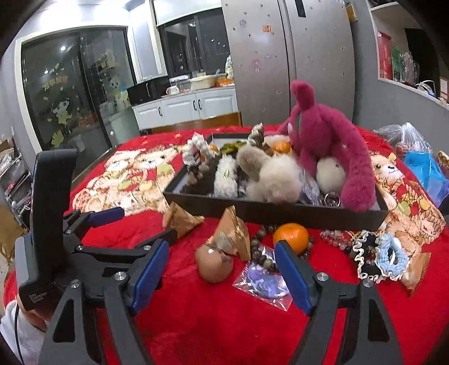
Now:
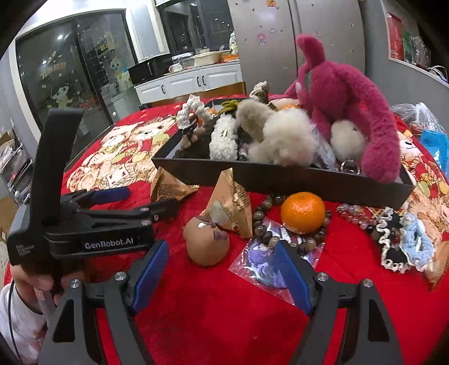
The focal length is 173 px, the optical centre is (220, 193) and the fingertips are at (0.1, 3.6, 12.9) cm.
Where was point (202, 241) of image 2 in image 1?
[212, 263]
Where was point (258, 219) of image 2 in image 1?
[254, 245]
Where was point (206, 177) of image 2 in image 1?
[212, 212]
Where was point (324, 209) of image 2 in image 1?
[308, 236]
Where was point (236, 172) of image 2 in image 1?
[237, 209]
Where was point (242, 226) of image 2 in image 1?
[242, 251]
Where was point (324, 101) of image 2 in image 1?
[312, 142]
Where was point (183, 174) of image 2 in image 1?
[192, 207]
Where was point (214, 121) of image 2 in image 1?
[217, 160]
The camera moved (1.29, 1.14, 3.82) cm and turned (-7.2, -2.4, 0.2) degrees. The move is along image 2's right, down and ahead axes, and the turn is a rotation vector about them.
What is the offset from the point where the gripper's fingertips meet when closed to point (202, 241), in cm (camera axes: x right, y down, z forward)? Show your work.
Match in image 1: (212, 263)
Lens distortion: small
With the camera's turn undone = (212, 263) rotated by (7.2, 2.4, -0.2) degrees = (220, 239)
Disparity in x = 220 − 202 = 18 px
Pixels from centre = 220 − 220 = 0 px
Depth = (focal length × move right − pixels from centre × move ahead) / disparity = (173 × 1.29 − 0 × 3.82) / 18 = (223.17 − 0) / 18 = 223.17 / 18 = 12.4 cm
Right of the camera = (x − centre x) × depth / focal length = (202 − 220) × 12.4 / 173 = -1.3 cm
Down from the camera = (y − centre y) × depth / focal length = (241 − 193) × 12.4 / 173 = 3.4 cm
From the fingertips = (right, down, depth) − fingertips = (-1.3, 3.4, 12.4) − (0.1, 3.6, 12.9) = (-1.4, -0.2, -0.5) cm
Between the fingers? yes
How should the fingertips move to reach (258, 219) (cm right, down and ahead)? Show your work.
Match in image 1: (254, 245)
Lens distortion: small
With the camera's turn undone = (254, 245) rotated by (7.2, 2.4, -0.2) degrees = (261, 222)
Disparity in x = 261 − 258 = 3 px, too small to triangulate
Depth by eye ≈ 14.8 cm
Right of the camera = (x − centre x) × depth / focal length = (258 − 220) × 14.8 / 173 = 3.3 cm
Down from the camera = (y − centre y) × depth / focal length = (219 − 193) × 14.8 / 173 = 2.2 cm
From the fingertips = (right, down, depth) − fingertips = (3.3, 2.2, 14.8) − (0.1, 3.6, 12.9) = (3.2, -1.4, 1.9) cm
Between the fingers? no
